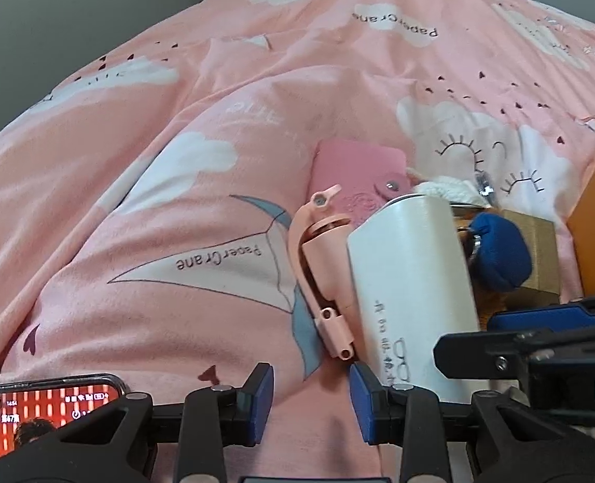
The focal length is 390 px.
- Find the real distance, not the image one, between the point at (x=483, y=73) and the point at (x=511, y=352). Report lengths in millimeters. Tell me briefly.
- roughly 551 millimeters
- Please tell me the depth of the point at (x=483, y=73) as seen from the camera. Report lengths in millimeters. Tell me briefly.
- It's about 517 millimeters away.
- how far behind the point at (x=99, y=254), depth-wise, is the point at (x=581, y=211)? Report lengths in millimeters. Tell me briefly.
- Something like 131 millimeters.
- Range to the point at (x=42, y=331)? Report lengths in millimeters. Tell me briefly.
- That's 144 millimeters.
